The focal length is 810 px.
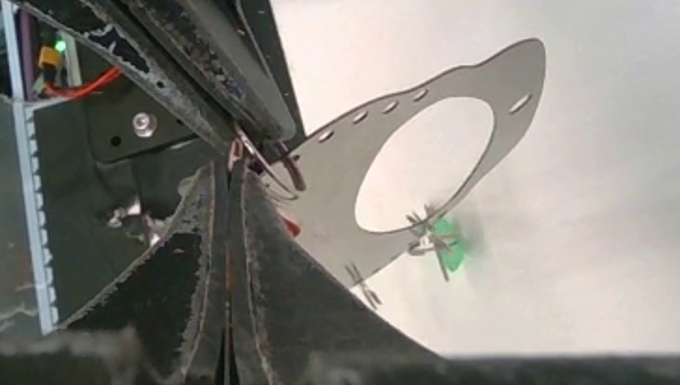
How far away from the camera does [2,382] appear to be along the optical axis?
3.2 centimetres

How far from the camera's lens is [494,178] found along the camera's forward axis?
1.340 ft

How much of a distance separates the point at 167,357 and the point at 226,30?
3.79 inches

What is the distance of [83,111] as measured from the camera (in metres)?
0.449

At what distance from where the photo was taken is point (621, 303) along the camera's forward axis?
38.8 cm

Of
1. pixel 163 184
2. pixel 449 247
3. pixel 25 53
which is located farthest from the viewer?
pixel 25 53

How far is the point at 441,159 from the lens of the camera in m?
0.412

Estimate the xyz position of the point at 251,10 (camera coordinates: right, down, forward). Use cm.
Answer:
(-5.1, -10.4, 45.1)

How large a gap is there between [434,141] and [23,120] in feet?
0.780

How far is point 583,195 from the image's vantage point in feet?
1.312

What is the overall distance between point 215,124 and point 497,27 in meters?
0.300

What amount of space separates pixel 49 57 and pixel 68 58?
11mm

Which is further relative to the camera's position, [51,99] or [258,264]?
[51,99]

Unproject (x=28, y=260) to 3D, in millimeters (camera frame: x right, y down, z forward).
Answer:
(-173, 38, 437)

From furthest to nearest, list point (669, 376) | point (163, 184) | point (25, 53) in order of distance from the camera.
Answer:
1. point (25, 53)
2. point (163, 184)
3. point (669, 376)

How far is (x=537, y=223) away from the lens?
15.80 inches

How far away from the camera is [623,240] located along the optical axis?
0.393 metres

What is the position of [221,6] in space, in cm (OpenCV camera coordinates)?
(-2.4, -3.7, 15.8)

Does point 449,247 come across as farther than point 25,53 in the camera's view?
No

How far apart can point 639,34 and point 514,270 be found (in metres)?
0.132

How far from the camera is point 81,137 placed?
44.6 cm

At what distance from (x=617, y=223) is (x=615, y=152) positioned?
1.33 inches

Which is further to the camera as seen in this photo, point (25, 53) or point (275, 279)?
point (25, 53)
